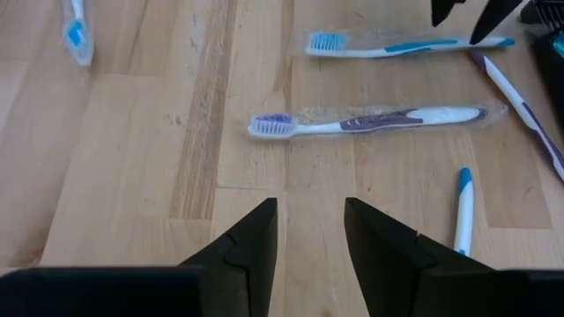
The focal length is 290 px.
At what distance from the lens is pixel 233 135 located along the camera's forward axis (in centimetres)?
19.7

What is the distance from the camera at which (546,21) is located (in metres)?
0.241

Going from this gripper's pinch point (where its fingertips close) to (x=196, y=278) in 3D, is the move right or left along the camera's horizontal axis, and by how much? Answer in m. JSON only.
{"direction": "left", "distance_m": 0.021}

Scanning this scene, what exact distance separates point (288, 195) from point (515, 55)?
23.8 cm

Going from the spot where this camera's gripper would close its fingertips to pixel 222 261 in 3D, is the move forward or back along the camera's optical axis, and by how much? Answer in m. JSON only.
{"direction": "back", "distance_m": 0.049}

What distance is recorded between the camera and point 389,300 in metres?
0.071

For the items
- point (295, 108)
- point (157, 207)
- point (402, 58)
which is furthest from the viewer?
point (402, 58)

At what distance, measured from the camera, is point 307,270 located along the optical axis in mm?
173

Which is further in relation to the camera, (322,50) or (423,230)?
(322,50)

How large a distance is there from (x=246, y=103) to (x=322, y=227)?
0.102 m

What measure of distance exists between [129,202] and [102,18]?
0.494ft

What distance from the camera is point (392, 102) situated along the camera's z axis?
0.718ft

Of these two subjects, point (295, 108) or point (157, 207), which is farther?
point (295, 108)

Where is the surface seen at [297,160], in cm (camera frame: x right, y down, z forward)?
(1.0, 0.0, 19.6)

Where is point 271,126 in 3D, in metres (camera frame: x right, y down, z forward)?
(-0.008, -0.023, 0.189)

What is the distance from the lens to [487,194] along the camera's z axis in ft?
0.660

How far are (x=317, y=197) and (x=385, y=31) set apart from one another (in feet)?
0.521

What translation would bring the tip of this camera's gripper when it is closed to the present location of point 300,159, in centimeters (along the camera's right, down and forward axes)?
(0.1, -1.9, 8.7)

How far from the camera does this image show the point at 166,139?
0.629 ft

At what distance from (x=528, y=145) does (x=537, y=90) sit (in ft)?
0.183

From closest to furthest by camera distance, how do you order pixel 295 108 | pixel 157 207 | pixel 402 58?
pixel 157 207, pixel 295 108, pixel 402 58

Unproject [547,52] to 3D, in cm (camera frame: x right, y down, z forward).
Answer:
(22.2, -9.1, 23.7)

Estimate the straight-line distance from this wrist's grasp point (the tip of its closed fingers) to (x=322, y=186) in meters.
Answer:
0.084

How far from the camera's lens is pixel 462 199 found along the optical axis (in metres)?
0.193

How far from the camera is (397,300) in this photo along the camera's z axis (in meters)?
0.067

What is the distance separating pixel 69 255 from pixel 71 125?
0.277 ft
